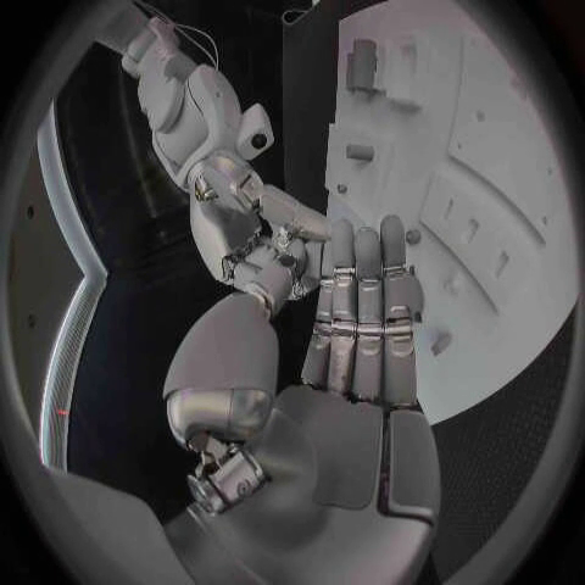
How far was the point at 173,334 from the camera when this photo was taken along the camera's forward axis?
2.312 ft

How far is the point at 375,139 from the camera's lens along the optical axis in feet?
0.537

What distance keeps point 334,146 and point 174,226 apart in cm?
134.5

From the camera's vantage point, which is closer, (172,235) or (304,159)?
(304,159)

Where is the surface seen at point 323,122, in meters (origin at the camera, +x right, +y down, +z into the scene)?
(0.060, -0.281, 0.277)

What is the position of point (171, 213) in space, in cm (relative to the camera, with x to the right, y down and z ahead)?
(-93.6, -46.8, 100.6)

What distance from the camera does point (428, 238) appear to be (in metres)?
0.145

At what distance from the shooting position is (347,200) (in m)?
0.256

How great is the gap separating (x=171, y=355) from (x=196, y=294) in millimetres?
318

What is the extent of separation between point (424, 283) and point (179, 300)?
106.1 centimetres

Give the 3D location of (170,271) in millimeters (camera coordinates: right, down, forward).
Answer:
(-871, -111, 968)

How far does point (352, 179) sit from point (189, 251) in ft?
4.059

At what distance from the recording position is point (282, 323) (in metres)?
0.770

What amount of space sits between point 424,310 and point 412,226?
83 millimetres

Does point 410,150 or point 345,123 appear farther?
point 345,123

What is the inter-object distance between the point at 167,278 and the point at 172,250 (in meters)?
0.286

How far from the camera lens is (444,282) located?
0.446ft

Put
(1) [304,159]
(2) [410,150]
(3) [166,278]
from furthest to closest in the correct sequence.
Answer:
(3) [166,278] > (1) [304,159] > (2) [410,150]

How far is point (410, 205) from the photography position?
15.8cm

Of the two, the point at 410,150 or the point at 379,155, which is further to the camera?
the point at 379,155

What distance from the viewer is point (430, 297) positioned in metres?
0.156

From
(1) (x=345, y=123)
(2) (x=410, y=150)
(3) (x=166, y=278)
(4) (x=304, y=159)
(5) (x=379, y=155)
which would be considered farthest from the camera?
(3) (x=166, y=278)

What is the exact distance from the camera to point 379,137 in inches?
6.21
